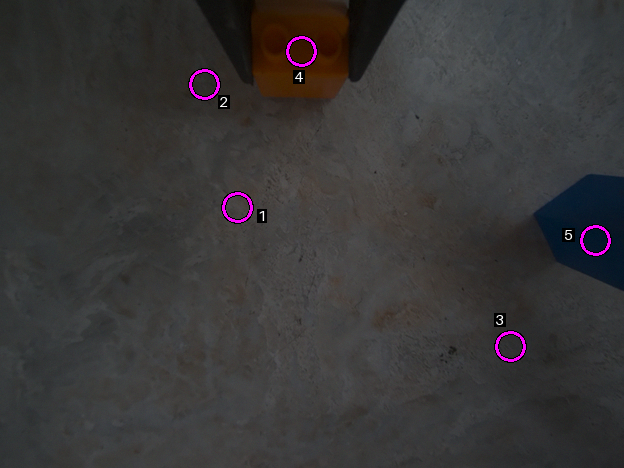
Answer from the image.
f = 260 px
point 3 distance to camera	15.9 centimeters
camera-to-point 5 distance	11.5 centimeters
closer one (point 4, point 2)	point 4
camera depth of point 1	12.5 centimeters
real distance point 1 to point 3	17.1 centimeters
